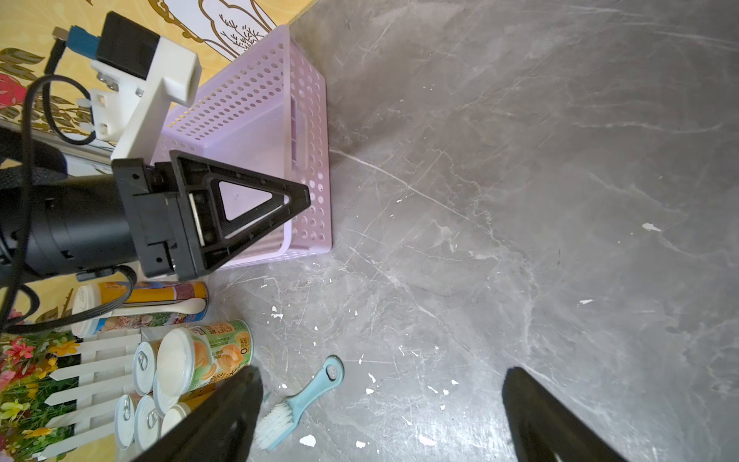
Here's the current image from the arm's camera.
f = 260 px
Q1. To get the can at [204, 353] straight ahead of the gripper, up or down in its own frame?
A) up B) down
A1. B) down

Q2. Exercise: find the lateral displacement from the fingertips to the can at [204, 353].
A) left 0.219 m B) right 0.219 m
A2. A) left 0.219 m

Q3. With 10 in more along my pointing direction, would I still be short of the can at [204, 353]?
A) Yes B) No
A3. B) No

